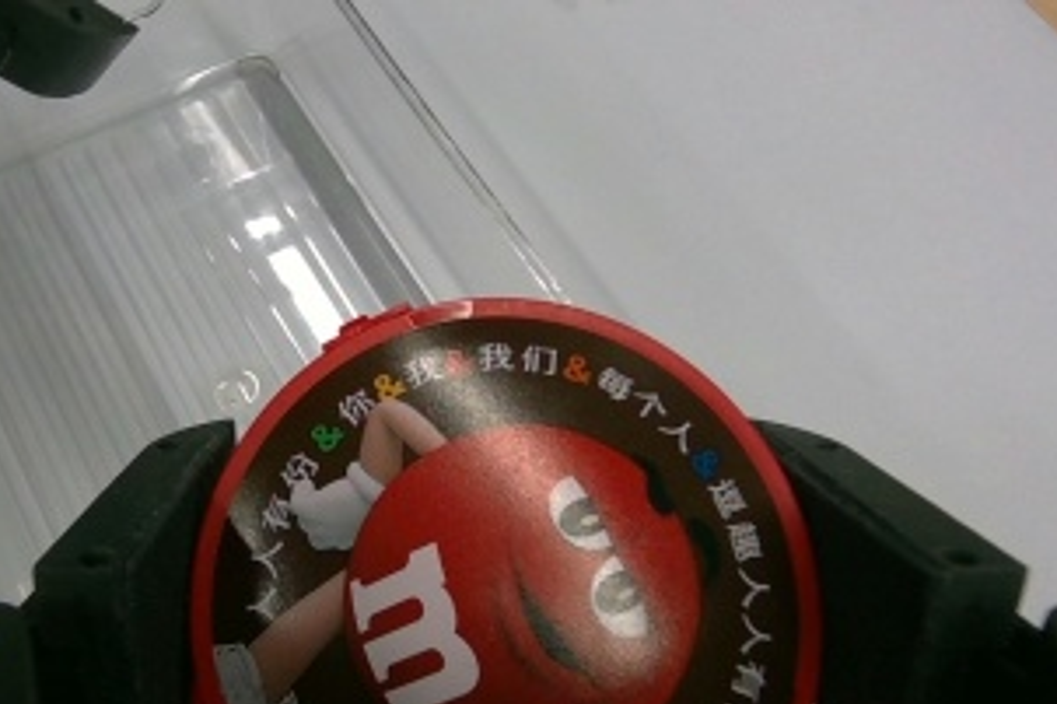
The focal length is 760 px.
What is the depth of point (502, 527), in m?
0.07
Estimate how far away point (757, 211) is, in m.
0.29
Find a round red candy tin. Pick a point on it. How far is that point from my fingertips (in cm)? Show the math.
Where the fingertips would meet: pixel (482, 464), depth ≈ 11.2 cm
Round red candy tin: pixel (509, 628), depth ≈ 6.7 cm
Ahead = object depth - fingertip depth = 6.7 - 11.2 = -4.5 cm
Right of the fingertips ≈ -0.1 cm
Down from the fingertips ≈ 1.2 cm
Straight-line distance = sqrt(ahead^2 + right^2 + down^2) = sqrt((-4.5)^2 + (-0.1)^2 + 1.2^2) = 4.7 cm
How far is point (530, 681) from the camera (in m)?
0.07
